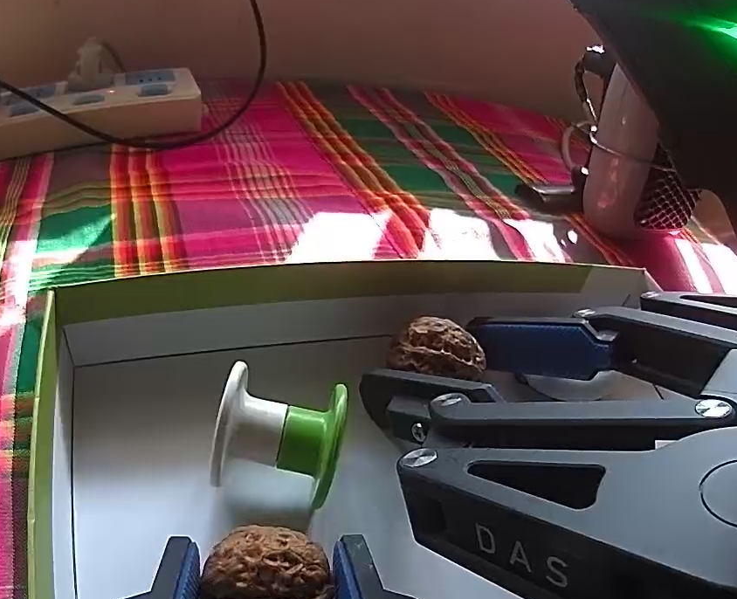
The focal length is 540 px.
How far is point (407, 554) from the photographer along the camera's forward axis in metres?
0.135

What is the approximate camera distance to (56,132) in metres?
0.277

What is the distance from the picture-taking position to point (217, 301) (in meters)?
0.162

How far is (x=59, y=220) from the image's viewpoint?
0.731 ft

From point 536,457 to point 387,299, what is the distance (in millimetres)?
105

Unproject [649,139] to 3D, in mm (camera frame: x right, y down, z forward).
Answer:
(168, -101, 280)

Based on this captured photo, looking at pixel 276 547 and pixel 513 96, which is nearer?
pixel 276 547

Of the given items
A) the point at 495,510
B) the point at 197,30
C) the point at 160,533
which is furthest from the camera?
the point at 197,30

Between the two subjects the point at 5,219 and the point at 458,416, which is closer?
the point at 458,416

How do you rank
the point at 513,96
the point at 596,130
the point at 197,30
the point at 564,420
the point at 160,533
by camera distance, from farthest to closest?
the point at 513,96 → the point at 197,30 → the point at 596,130 → the point at 160,533 → the point at 564,420

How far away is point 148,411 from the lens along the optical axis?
0.151 meters

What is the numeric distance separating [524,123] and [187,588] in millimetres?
502

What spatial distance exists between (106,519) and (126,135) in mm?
252

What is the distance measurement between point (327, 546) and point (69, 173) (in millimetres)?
243

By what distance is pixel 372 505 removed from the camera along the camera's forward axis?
0.145 m

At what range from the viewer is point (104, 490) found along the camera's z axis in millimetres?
127

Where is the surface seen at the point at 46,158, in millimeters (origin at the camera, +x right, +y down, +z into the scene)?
(-184, -94, 274)

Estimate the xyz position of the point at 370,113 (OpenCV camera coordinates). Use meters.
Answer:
(0.006, -0.146, 0.407)

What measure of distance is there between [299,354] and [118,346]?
61 mm

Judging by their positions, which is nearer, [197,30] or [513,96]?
[197,30]

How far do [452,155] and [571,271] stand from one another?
184mm

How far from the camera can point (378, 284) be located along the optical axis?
0.181 metres

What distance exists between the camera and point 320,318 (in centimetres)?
18.2
